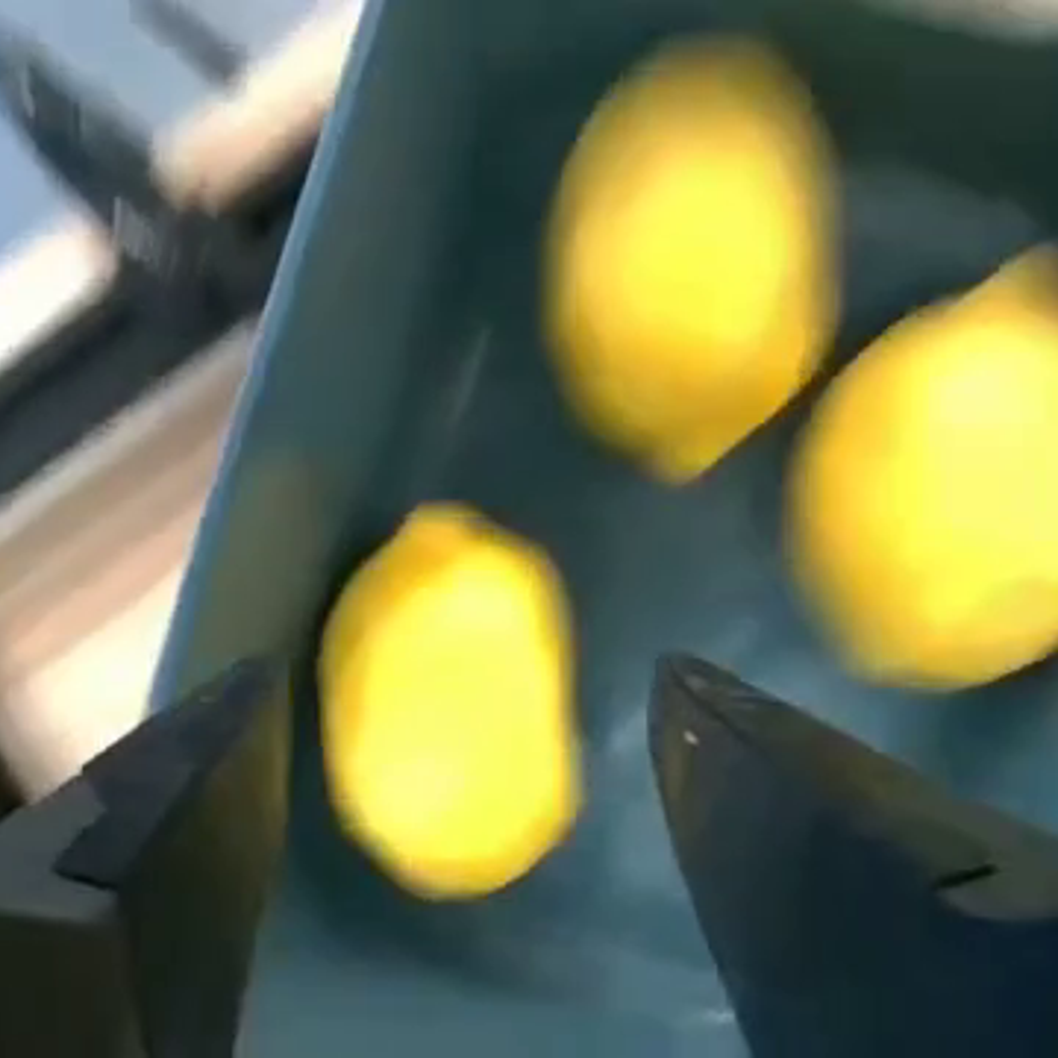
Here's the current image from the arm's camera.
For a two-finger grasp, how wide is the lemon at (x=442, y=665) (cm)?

4.4

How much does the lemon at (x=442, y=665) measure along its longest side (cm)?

7.1

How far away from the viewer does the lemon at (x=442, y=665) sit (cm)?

16.5

